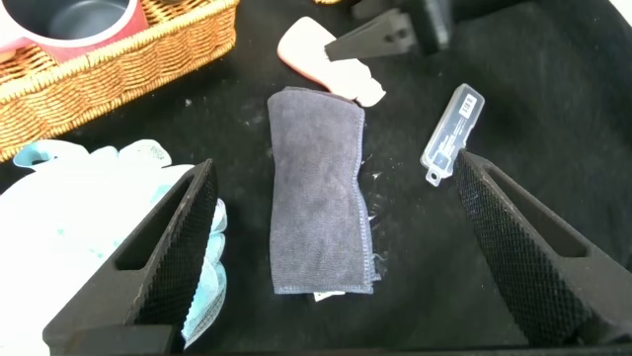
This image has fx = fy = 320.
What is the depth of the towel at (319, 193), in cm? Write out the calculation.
Real size ≈ 17.5 cm
Edge pixels: (312, 90), (326, 293)
Size in pixels = √((326 - 312)² + (293 - 90)²) = 203 px
Distance from the camera = focal length × real size / size in pixels = 320 × 17.5 / 203 = 27.6 cm
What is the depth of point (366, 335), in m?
0.27
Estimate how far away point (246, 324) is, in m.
0.25
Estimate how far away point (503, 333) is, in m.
0.31
